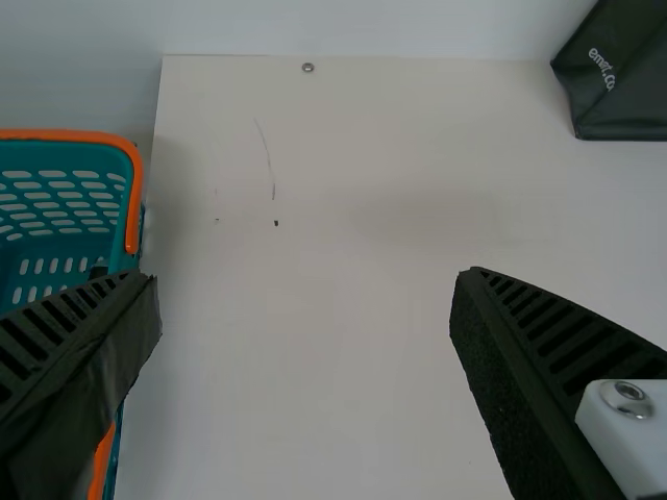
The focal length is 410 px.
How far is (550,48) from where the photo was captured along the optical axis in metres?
0.51

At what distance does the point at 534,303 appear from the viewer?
9.3 cm

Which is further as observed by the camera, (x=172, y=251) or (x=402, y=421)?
(x=172, y=251)

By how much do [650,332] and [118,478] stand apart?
493mm

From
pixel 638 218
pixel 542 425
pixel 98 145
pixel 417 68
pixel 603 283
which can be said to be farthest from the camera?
pixel 417 68

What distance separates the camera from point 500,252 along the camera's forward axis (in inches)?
16.30

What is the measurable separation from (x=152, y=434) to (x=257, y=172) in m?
0.26

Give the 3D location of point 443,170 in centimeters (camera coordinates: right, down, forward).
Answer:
(12.1, -8.1, 44.7)

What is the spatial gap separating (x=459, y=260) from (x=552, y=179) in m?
0.16

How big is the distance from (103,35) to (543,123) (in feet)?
1.69

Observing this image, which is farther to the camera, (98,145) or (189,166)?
(189,166)

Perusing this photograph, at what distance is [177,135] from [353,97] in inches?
8.04

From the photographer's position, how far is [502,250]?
41.5 centimetres

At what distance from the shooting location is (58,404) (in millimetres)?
69

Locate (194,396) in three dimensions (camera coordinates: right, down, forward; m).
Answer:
(-0.117, 0.128, 0.340)

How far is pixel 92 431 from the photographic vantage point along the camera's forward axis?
80 millimetres

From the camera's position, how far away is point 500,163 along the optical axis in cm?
45.7

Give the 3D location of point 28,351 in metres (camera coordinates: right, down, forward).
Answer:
(-0.060, 0.021, 0.080)

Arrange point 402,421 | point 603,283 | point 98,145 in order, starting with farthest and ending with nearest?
point 603,283
point 98,145
point 402,421

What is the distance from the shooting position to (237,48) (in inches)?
18.79

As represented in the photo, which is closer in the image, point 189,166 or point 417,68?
point 189,166

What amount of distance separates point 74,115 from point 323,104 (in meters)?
0.35

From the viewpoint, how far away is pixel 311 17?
17.65 inches
